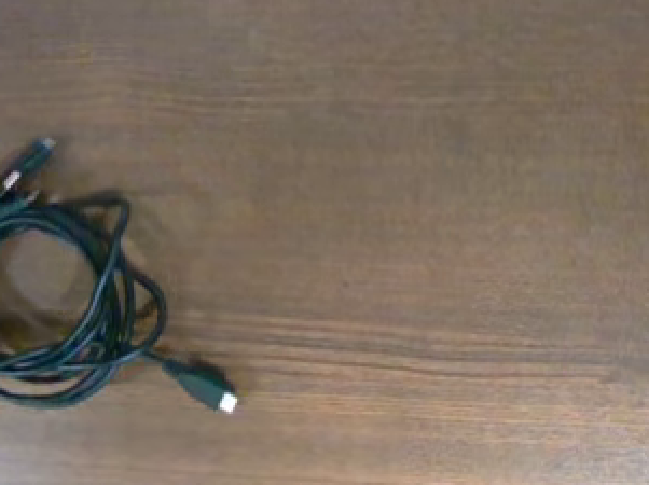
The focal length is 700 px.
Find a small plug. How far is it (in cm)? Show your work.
Location: (199, 376)
Edges: (185, 363), (233, 410)
Span in the image = √((233 - 185)² + (410 - 363)²) = 67 px
Physical span ≈ 4.4 cm
Distance = focal length × physical span / span in the image = 700 × 4.4 / 67 = 46.0 cm
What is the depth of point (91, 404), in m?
0.463
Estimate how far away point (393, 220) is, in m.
0.456
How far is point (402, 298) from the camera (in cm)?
45.2
